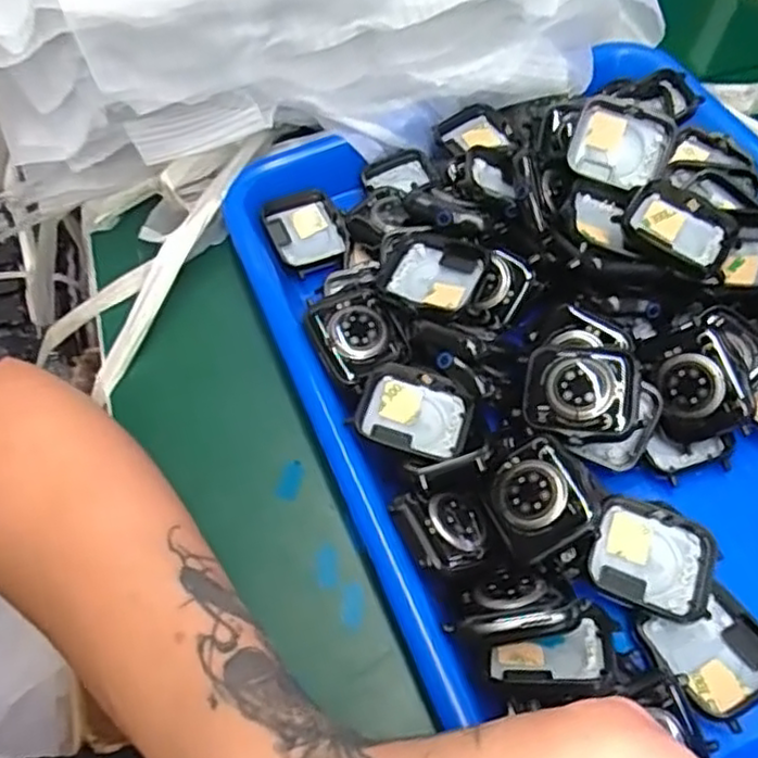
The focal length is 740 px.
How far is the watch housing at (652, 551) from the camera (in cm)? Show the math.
Edge pixels: (593, 542), (712, 580)
Physical size: about 4.5 cm
Size in pixels = sqrt((712 - 593)^2 + (580 - 542)^2) = 125 px
Depth = focal length * physical size / size in pixels = 740 * 4.5 / 125 = 26.6 cm
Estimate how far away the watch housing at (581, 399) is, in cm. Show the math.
Edge pixels: (523, 393), (640, 393)
Physical size: about 4.5 cm
Size in pixels = 640 - 523 = 117 px
Depth = focal length * physical size / size in pixels = 740 * 4.5 / 117 = 28.5 cm
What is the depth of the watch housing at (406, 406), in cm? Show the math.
Edge pixels: (361, 397), (469, 430)
Physical size: about 4.4 cm
Size in pixels = sqrt((469 - 361)^2 + (430 - 397)^2) = 113 px
Depth = focal length * physical size / size in pixels = 740 * 4.4 / 113 = 28.8 cm
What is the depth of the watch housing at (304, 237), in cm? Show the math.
Edge pixels: (291, 195), (318, 268)
Physical size: about 3.9 cm
Size in pixels = sqrt((318 - 291)^2 + (268 - 195)^2) = 78 px
Depth = focal length * physical size / size in pixels = 740 * 3.9 / 78 = 37.0 cm
